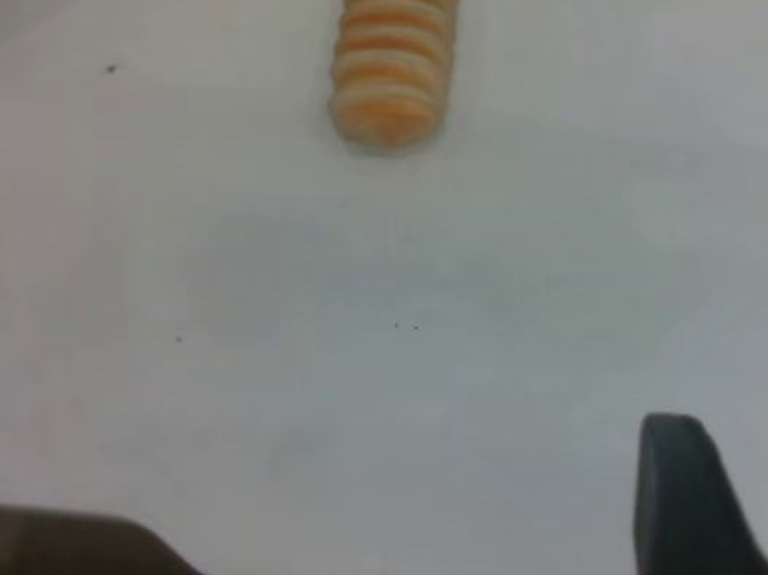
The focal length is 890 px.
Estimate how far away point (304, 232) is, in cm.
47.2
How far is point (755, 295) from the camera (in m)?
0.466
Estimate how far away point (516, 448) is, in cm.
42.6
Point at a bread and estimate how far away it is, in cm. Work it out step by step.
Pixel: (394, 51)
Edges: (340, 25), (453, 40)
Size in pixels = √((453 − 340)² + (40 − 25)²) = 114 px
True size ≈ 6.3 cm
Distance from the camera = focal length × true size / size in pixels = 890 × 6.3 / 114 = 49.2 cm
